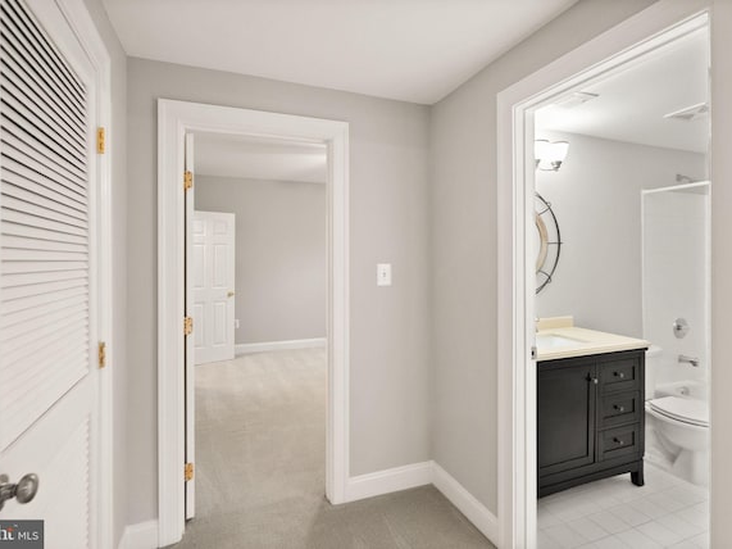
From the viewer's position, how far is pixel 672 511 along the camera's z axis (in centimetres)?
238

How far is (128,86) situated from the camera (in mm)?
2028

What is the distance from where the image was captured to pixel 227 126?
2.18 metres

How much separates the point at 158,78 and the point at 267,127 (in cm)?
55

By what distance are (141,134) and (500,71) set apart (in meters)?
1.74

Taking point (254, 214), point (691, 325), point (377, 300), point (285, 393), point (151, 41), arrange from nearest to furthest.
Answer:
point (151, 41)
point (377, 300)
point (691, 325)
point (285, 393)
point (254, 214)

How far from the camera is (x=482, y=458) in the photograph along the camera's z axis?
2.22 m

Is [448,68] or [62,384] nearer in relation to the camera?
[62,384]

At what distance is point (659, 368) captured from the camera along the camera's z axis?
11.8ft

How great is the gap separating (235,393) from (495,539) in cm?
307

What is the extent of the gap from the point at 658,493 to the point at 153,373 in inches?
116

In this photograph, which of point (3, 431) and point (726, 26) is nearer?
point (3, 431)

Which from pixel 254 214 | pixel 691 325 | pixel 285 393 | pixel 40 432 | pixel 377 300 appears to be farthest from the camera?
pixel 254 214

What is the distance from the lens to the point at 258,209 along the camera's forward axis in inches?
250

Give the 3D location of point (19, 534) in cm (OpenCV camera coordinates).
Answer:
(-75, 56, 92)

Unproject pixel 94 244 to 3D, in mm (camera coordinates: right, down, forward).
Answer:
(-987, -109, 1549)

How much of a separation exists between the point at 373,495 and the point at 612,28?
8.21 ft

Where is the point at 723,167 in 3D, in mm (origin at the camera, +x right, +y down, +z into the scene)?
(971, -290, 1161)

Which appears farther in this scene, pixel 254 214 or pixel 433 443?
pixel 254 214

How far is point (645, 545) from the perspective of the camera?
6.86ft

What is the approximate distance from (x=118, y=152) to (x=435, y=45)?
1470mm

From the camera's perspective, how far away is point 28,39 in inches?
40.3

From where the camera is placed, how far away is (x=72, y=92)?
52.7 inches
